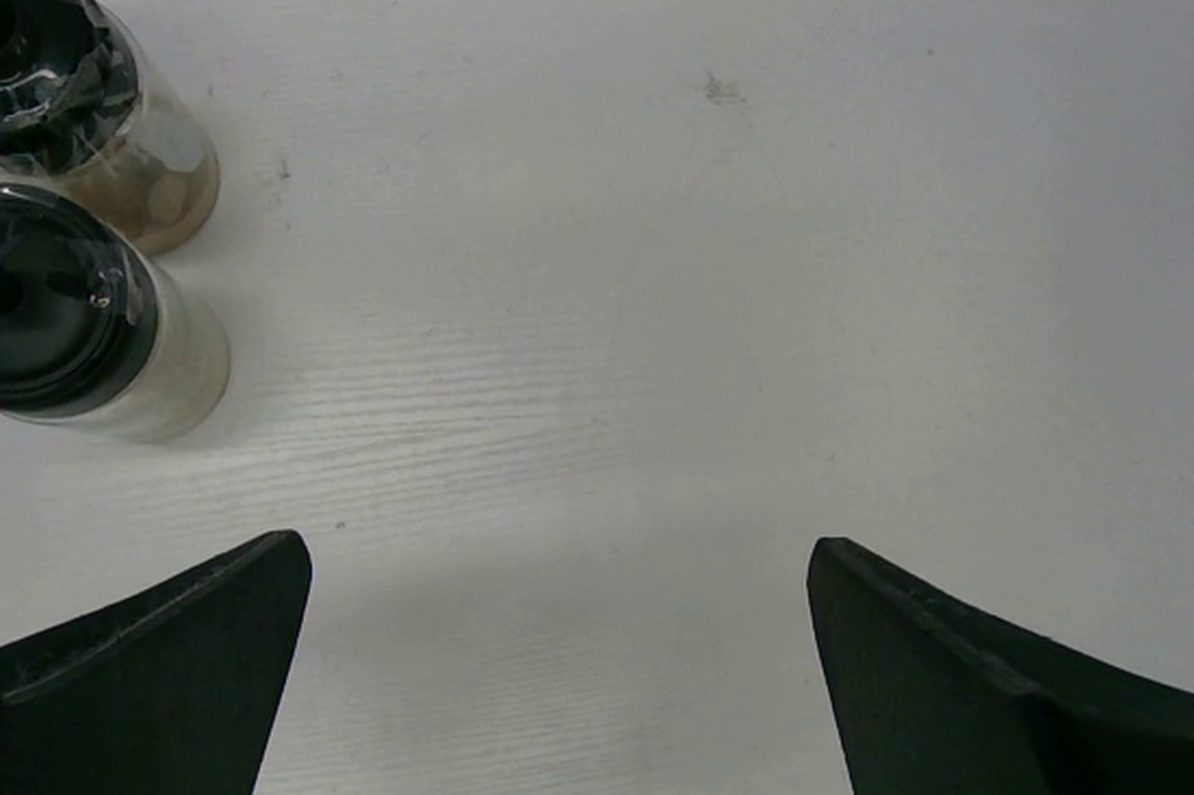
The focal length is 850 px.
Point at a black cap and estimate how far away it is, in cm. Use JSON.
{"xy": [31, 317], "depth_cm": 22.2}
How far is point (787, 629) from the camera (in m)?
0.37
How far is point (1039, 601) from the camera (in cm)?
38.7
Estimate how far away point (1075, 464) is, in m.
0.40
